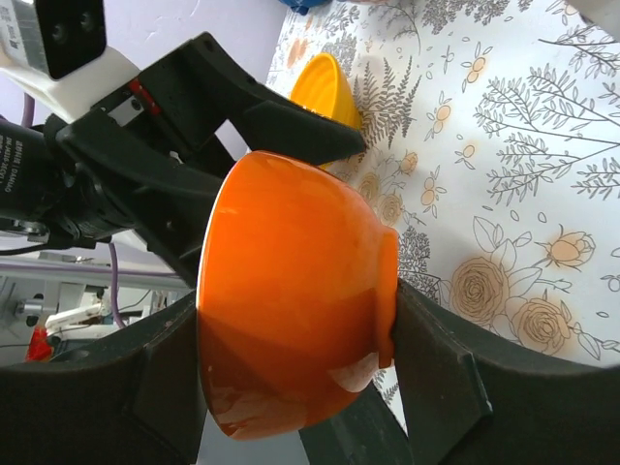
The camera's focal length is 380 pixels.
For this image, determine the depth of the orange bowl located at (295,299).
Roughly 11.1 cm

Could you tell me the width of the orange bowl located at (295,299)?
Roughly 6.3 cm

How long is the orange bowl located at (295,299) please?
Roughly 9.3 cm

